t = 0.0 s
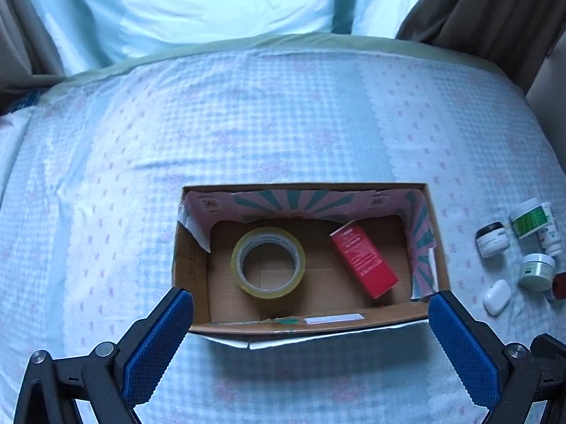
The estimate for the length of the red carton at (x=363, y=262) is 11 centimeters.
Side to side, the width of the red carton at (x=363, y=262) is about 5 centimeters.
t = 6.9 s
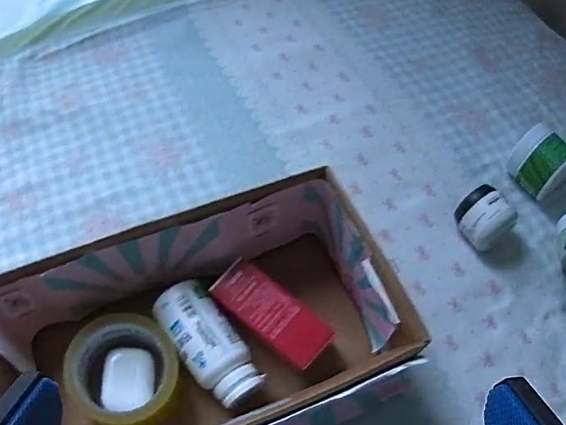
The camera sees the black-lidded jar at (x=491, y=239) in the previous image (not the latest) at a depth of 38 centimeters.
